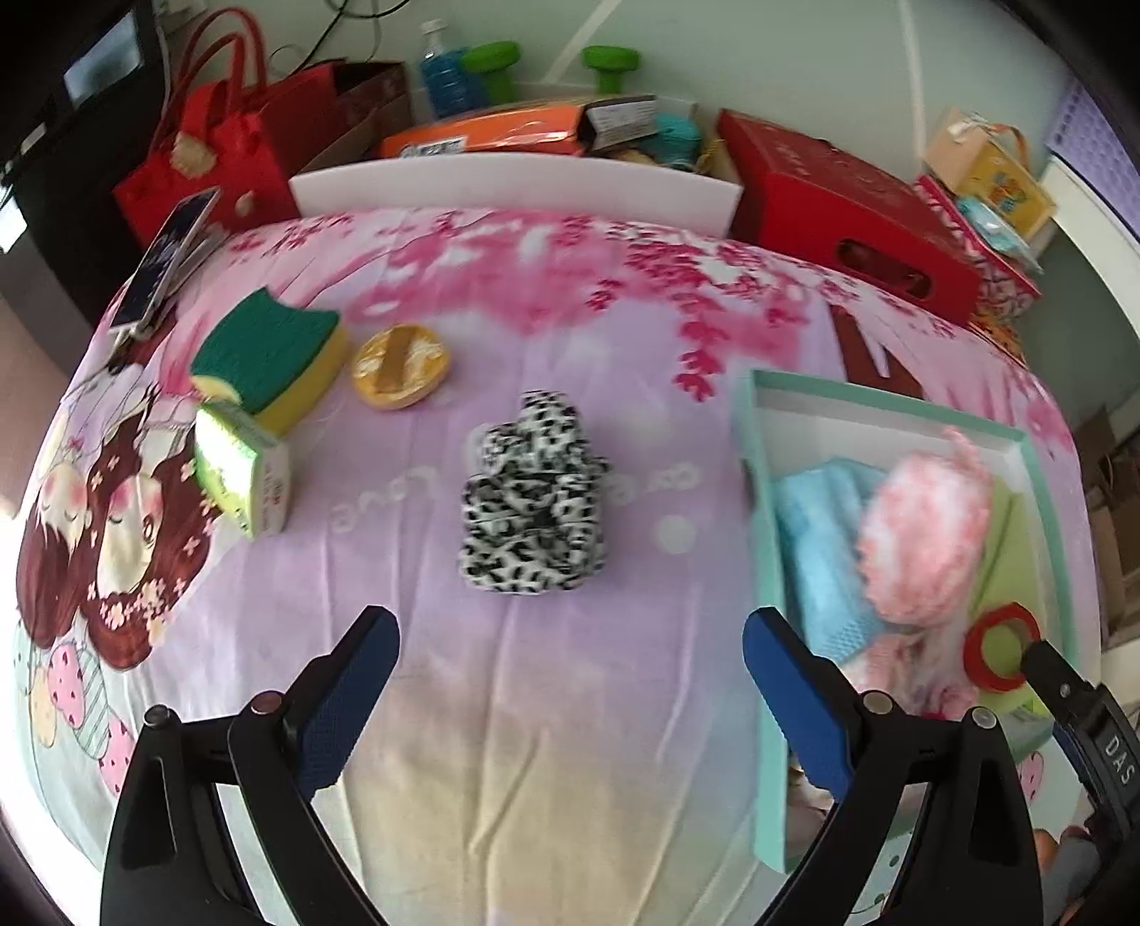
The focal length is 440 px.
The real width of the black-and-white leopard-print scrunchie is roughly 5.5 centimeters.
Measured from the camera, the farther of the black-and-white leopard-print scrunchie and the round yellow sponge near column 402, row 363 is the round yellow sponge.
Comparing how far the small green pack and the green-and-yellow sponge near column 266, row 355 are from the camera, the farther is the green-and-yellow sponge.
In this photo, of the teal-rimmed white tray and the blue cloth near column 819, row 527, the more distant one is the teal-rimmed white tray.
Seen from the camera, the pink-and-white wavy cloth near column 926, row 527 lies at a depth of 12.3 centimeters.
